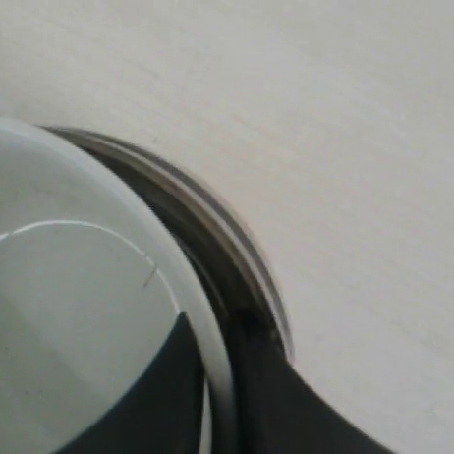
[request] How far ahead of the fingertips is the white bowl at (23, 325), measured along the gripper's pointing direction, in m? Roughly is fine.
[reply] 0.04 m
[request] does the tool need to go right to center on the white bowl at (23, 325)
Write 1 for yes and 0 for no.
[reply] 0
